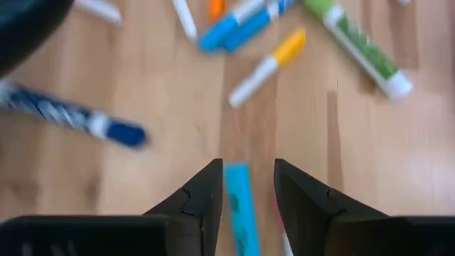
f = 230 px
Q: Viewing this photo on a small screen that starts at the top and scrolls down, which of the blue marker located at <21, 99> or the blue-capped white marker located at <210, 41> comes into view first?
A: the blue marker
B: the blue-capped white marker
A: B: the blue-capped white marker
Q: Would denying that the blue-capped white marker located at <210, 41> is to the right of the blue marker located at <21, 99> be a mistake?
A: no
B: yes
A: B: yes
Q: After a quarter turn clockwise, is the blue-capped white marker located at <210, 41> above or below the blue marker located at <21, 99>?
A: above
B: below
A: B: below
